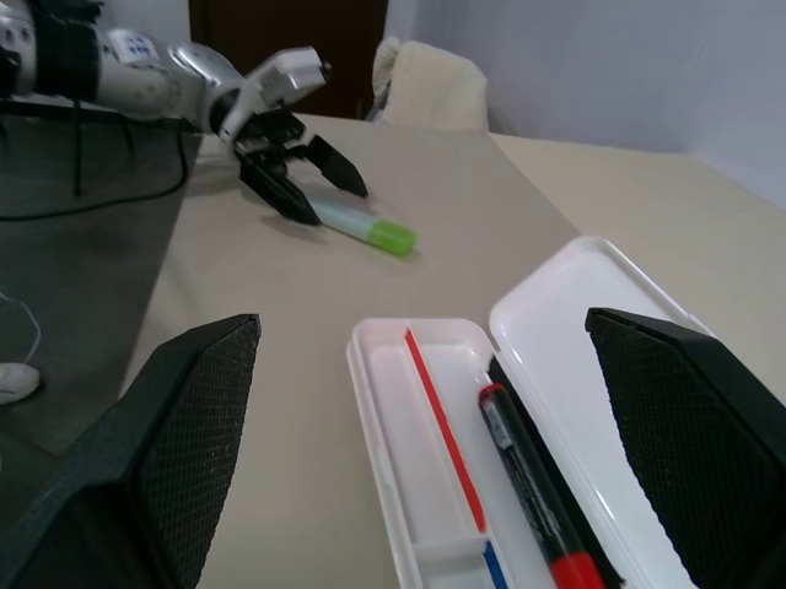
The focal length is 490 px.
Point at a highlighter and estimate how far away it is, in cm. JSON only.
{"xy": [366, 226], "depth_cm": 39.4}
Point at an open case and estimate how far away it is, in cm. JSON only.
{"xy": [452, 368], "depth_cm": 29.9}
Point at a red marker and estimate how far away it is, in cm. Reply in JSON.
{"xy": [534, 492], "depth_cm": 22.2}
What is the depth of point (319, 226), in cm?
41.2
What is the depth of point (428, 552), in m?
0.204
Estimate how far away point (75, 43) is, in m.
0.341
